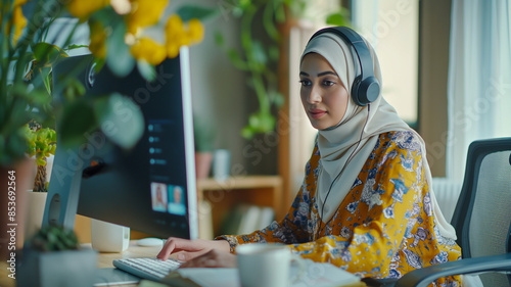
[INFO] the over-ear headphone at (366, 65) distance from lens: 202.8 centimetres
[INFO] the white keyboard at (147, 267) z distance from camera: 165.4 centimetres
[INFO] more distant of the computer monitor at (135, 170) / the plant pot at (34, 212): the plant pot
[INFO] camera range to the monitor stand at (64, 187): 158.0 centimetres
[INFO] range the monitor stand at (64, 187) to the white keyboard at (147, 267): 24.2 centimetres
